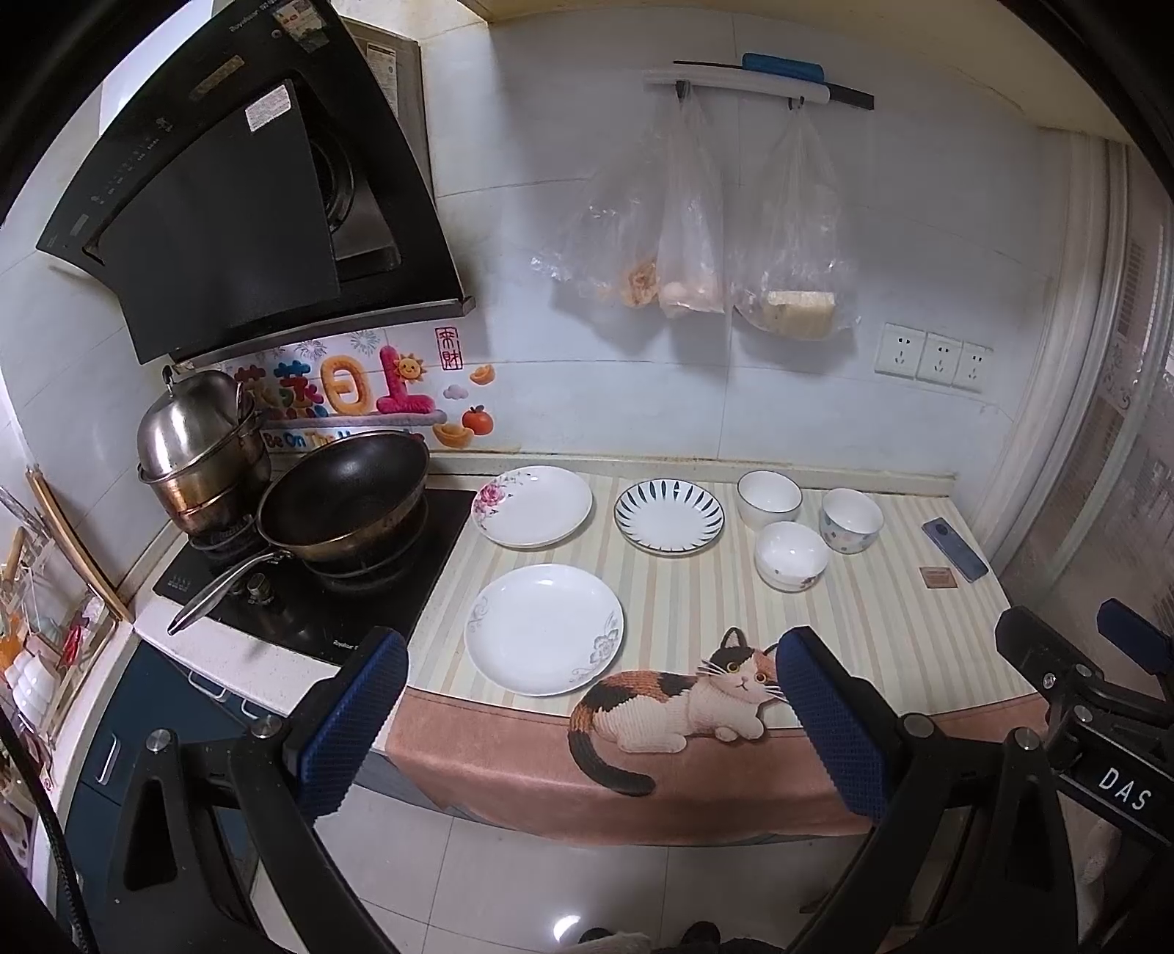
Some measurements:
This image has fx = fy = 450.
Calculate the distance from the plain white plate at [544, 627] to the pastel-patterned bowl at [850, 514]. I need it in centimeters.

53.1 cm.

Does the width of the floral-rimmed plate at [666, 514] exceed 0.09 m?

Yes.

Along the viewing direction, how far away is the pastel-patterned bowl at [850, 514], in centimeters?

67.2 cm.

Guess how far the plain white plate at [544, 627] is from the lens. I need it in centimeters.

59.2 cm.

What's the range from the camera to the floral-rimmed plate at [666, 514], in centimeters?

75.9 cm.

